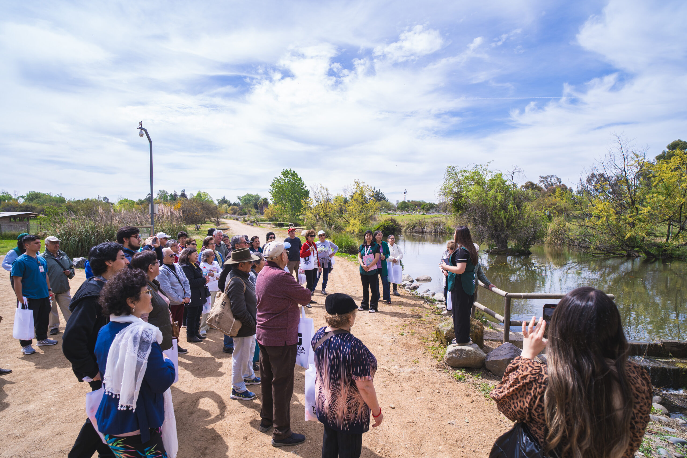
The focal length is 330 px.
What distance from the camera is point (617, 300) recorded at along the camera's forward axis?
11.6 metres

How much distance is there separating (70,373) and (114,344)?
4.34 meters

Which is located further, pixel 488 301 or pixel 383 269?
pixel 488 301

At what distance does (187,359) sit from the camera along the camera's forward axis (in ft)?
18.3

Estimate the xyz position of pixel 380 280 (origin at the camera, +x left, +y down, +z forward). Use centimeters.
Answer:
(-134, 189, 1223)

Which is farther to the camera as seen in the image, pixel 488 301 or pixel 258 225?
pixel 258 225

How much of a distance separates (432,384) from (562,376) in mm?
3760

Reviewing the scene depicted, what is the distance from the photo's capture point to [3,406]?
4.21m

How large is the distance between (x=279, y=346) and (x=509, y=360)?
11.7ft

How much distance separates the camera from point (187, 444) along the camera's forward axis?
138 inches

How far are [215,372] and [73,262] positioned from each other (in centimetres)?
1175

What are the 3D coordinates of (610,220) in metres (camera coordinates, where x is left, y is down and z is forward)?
(-16.01, -0.53, 20.00)

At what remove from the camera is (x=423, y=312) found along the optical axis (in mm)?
8375

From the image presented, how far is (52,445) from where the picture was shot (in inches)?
137

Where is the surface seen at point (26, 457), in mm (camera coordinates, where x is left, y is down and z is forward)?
(3137, 2259, 3305)

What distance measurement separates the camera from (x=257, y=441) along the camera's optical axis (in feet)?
11.6

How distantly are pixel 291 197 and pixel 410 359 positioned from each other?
4879cm

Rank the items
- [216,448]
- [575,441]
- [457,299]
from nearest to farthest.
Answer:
1. [575,441]
2. [216,448]
3. [457,299]

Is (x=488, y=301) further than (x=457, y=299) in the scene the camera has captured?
Yes

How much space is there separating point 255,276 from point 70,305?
3.02 meters

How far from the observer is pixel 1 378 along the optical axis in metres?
4.95

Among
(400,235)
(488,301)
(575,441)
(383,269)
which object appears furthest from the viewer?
(400,235)

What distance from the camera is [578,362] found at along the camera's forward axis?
56.1 inches
